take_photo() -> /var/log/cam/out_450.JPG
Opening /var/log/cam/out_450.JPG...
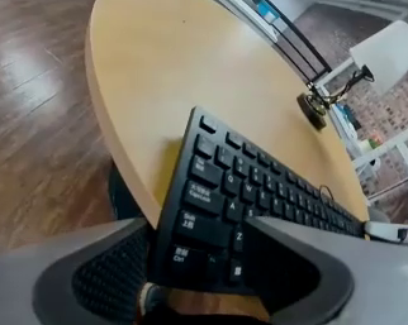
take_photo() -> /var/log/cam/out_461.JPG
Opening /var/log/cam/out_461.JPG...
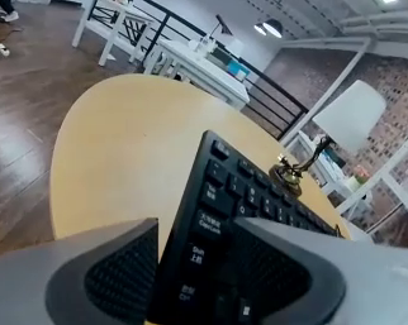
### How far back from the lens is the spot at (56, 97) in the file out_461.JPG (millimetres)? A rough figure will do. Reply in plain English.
Depth: 1201 millimetres.

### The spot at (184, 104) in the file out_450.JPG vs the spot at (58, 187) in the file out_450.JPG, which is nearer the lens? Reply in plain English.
The spot at (184, 104) in the file out_450.JPG sits closer.

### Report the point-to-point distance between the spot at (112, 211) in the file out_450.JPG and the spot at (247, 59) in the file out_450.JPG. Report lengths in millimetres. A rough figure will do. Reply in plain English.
~817 millimetres

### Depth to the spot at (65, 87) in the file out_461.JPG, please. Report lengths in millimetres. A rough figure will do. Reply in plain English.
It's 1334 millimetres away.

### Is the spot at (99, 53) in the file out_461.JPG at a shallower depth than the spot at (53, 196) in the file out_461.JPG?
no

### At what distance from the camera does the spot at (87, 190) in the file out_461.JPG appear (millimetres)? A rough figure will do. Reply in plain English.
Close to 231 millimetres.

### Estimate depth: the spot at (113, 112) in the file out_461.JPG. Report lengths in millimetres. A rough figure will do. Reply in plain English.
Looks like 368 millimetres.

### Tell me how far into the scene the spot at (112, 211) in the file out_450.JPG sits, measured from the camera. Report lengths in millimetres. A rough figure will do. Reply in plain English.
Close to 821 millimetres.

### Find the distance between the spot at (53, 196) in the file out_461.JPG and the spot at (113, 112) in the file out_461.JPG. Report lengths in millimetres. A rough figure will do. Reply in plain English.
Somewhere around 231 millimetres.

